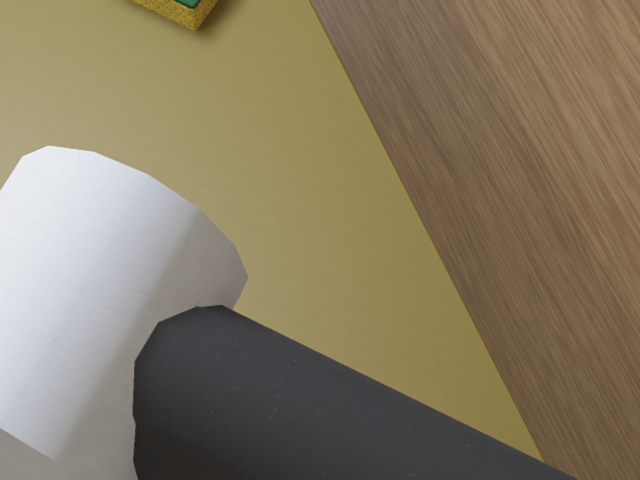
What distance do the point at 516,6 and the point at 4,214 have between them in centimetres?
96.4

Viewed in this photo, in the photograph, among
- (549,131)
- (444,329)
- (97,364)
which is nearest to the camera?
(97,364)

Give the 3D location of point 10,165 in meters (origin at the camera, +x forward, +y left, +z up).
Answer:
(1.405, 0.251, 0.060)

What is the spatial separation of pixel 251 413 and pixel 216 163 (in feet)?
2.653

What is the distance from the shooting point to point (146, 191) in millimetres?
629

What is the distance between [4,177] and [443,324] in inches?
14.68

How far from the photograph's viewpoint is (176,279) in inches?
24.71

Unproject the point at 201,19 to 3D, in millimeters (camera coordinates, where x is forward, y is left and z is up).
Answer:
(1468, 100, 187)

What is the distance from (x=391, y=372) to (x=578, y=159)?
310 mm

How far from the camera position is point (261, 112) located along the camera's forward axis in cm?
143.3

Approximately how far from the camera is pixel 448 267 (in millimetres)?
2039

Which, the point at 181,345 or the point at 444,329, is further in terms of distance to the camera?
the point at 444,329

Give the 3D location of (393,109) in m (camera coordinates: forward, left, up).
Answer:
(2.030, -0.086, 0.153)

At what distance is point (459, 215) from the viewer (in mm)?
1922

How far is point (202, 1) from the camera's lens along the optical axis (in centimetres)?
145.0

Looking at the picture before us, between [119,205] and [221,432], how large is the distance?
0.294 ft

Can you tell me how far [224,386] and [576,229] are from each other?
3.301 feet

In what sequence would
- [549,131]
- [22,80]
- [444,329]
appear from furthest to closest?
1. [549,131]
2. [22,80]
3. [444,329]

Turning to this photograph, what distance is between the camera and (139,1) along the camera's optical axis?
147.6 centimetres

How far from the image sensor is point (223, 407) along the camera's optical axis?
611mm

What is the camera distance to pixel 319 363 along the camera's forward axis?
25.00 inches

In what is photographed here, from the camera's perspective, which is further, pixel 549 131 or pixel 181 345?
pixel 549 131

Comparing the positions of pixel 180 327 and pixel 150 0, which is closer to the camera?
pixel 180 327
